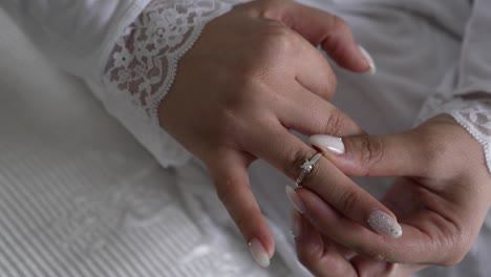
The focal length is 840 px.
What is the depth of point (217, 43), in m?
0.445
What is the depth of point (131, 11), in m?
0.462
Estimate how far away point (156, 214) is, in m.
0.457
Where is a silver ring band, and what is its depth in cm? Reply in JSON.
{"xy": [307, 167], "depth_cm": 39.8}
